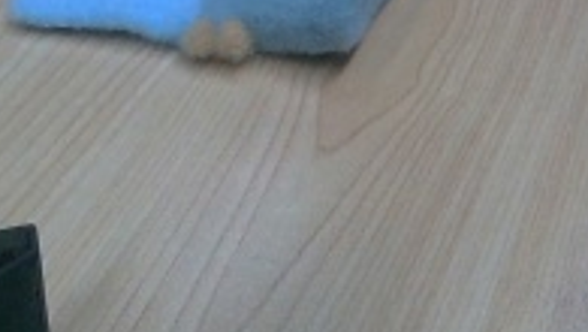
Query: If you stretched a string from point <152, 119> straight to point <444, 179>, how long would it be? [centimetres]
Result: Taking depth into account, point <152, 119> and point <444, 179> are 7.4 cm apart.
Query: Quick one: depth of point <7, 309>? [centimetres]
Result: Along the camera's viewing axis, point <7, 309> is 7.8 cm out.
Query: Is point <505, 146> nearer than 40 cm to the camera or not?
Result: Yes
